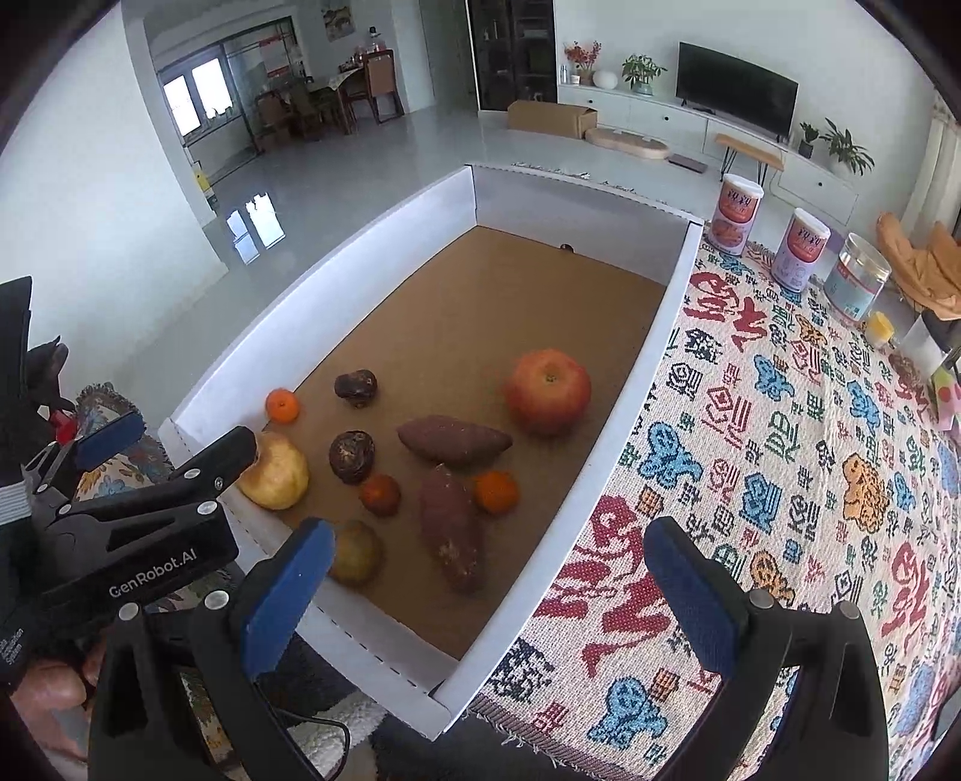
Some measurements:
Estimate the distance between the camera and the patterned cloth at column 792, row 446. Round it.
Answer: 11 inches
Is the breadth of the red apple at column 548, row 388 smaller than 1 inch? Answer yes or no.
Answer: no
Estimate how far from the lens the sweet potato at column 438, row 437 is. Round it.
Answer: 11 inches
